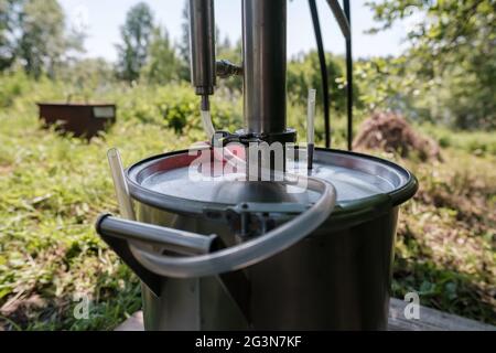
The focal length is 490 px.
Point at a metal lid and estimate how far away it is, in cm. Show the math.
Position in the image: (225, 191)
Edge pixels: (130, 186), (414, 180)
Apparent size = √((414 - 130)² + (186 - 180)²) = 284 px
True size ≈ 42.9 cm
Depth = focal length × true size / apparent size = 490 × 42.9 / 284 = 74.0 cm
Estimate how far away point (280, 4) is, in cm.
68.4
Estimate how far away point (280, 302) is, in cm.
61.6
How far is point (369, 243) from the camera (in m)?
0.643
